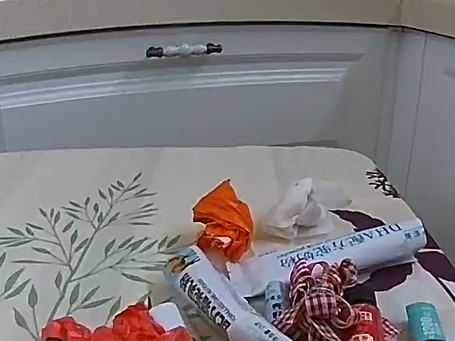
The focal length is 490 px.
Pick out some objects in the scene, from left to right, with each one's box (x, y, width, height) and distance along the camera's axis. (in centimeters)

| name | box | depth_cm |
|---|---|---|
| orange crumpled wrapper | [193, 179, 61, 83] | 33.3 |
| white squeeze tube | [229, 219, 198, 78] | 32.2 |
| white crumpled tissue | [256, 177, 95, 64] | 37.1 |

